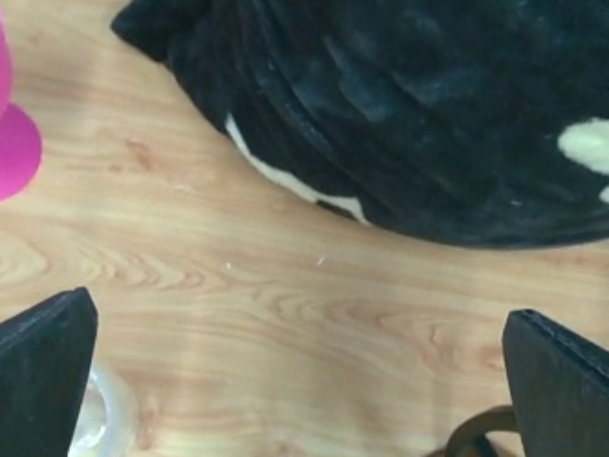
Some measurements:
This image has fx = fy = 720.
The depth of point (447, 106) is 29.5 centimetres.
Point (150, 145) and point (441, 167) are 24.0 centimetres apart.
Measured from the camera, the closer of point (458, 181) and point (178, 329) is point (458, 181).
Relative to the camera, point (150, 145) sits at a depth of 50.1 centimetres.
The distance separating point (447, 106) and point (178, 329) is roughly 25.7 centimetres.
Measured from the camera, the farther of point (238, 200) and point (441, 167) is point (238, 200).
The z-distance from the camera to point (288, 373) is 48.1 centimetres.
